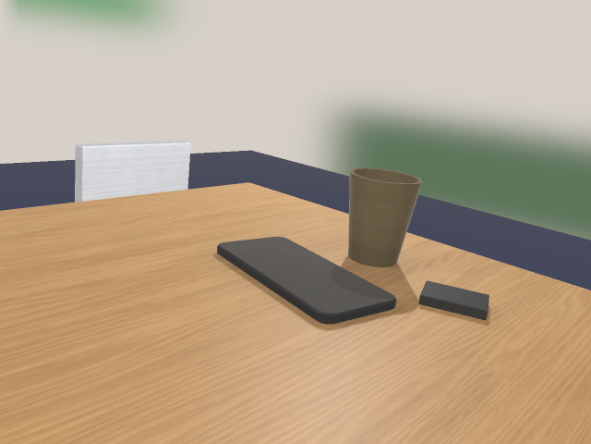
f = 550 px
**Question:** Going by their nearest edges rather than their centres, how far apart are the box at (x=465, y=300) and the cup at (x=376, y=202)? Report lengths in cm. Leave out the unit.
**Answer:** 5

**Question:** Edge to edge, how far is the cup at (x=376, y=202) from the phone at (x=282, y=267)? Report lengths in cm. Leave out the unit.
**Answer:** 4

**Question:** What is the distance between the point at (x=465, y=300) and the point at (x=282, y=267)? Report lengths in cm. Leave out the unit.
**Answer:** 14

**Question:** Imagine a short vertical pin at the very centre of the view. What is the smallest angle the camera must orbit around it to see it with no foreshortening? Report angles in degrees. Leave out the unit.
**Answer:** 16

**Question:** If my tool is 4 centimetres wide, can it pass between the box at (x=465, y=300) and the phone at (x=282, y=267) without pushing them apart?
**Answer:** no

